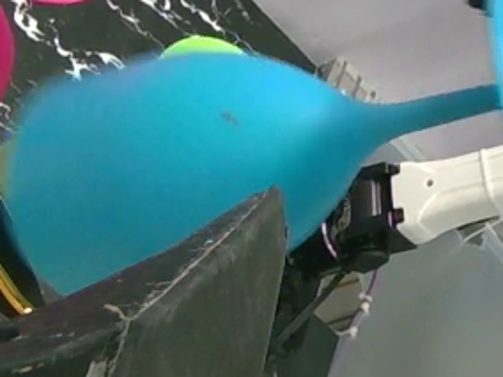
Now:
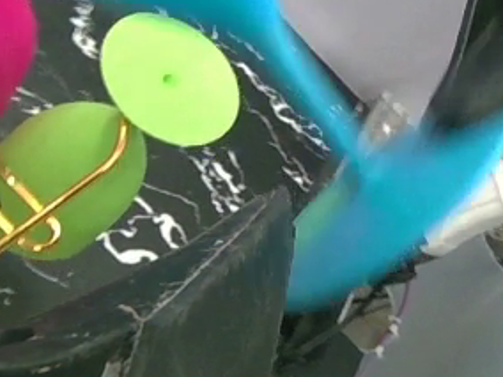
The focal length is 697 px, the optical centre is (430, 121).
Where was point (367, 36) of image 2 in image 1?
out of view
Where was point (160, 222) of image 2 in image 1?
hidden
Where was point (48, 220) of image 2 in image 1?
hidden
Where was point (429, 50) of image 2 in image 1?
[389, 15]
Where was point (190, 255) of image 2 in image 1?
on the gripper
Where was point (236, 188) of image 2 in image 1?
hidden
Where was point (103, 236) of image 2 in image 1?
hidden
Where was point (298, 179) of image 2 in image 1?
hidden
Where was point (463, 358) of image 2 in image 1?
[427, 326]
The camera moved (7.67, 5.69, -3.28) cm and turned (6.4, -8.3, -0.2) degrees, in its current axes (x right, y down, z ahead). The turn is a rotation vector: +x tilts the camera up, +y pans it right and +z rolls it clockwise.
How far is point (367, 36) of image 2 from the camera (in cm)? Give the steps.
In image 1: out of view, so can't triangulate
Depth by eye ~ 90.1 cm
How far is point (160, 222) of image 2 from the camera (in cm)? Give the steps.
In image 1: hidden, so can't triangulate
Depth by eye ~ 61.5 cm
